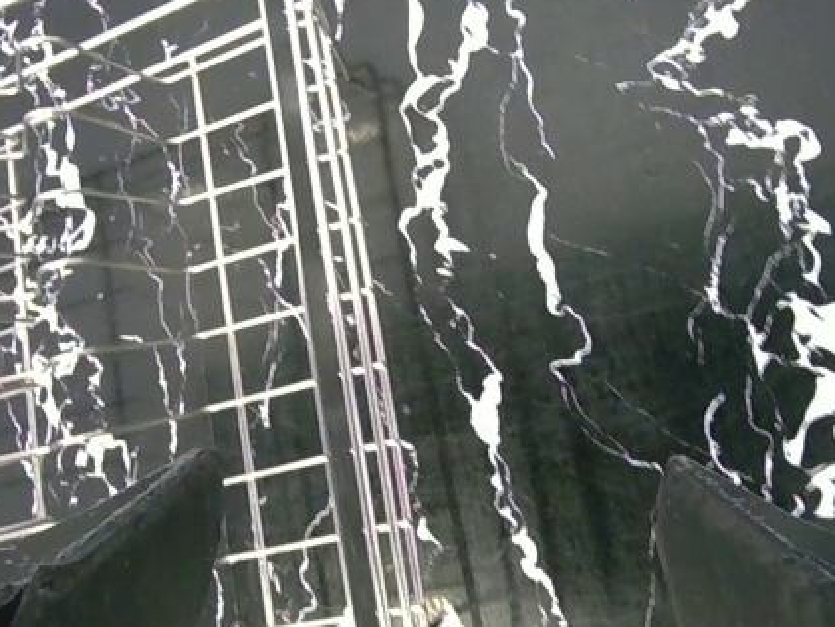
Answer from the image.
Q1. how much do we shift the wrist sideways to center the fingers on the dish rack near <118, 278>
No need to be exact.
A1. 15cm left.

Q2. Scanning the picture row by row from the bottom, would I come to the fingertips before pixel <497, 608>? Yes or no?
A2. No.

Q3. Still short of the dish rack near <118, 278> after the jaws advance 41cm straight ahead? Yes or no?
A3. No.

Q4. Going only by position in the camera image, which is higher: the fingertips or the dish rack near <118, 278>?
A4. The dish rack near <118, 278>.

